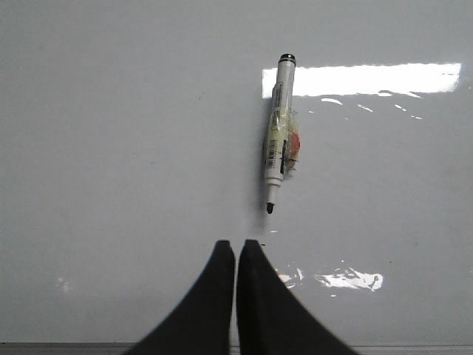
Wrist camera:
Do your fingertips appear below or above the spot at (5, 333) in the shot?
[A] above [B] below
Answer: A
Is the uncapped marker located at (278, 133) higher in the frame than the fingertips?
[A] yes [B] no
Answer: A
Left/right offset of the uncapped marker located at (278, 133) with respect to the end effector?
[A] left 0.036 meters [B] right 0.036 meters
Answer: B
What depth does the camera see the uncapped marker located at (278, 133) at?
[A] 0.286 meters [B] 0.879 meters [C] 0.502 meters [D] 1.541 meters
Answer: A
